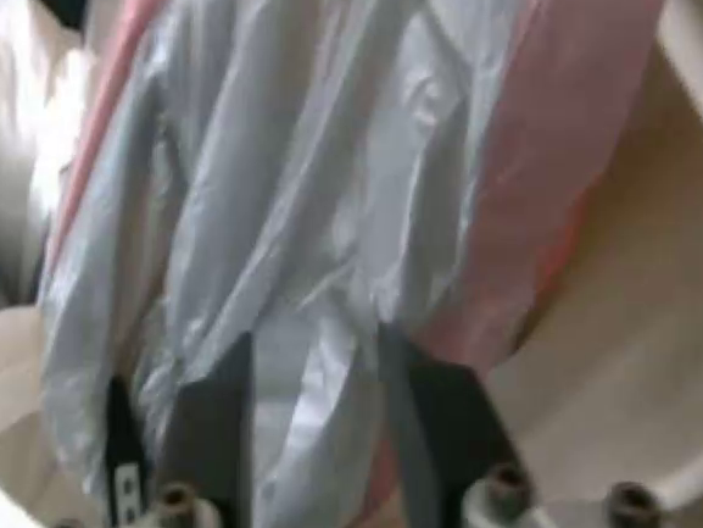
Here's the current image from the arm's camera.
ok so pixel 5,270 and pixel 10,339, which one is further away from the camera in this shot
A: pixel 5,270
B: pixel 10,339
A: pixel 5,270

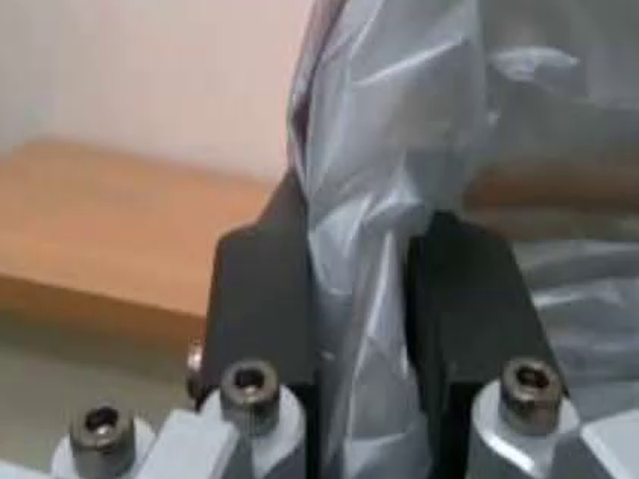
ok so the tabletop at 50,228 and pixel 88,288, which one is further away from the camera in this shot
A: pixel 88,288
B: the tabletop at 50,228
B: the tabletop at 50,228

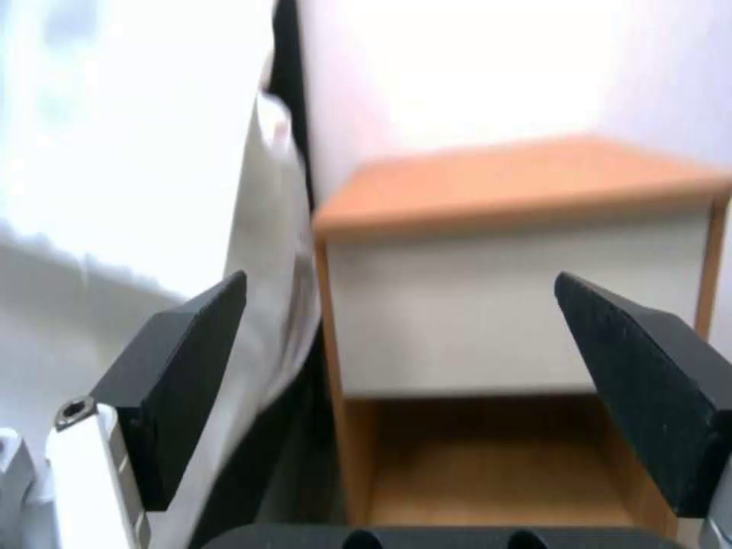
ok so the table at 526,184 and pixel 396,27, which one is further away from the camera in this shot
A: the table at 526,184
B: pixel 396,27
B: pixel 396,27

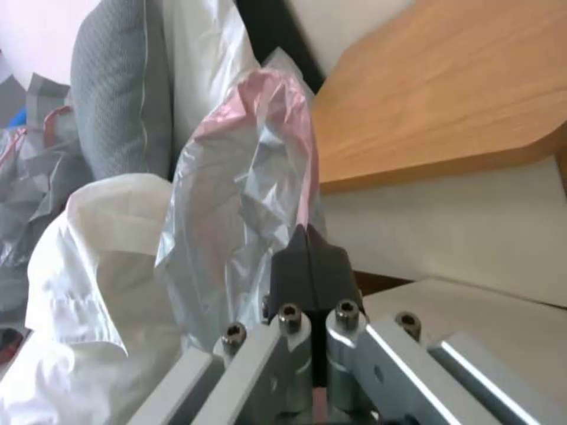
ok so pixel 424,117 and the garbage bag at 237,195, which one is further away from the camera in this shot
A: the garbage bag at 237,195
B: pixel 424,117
B: pixel 424,117

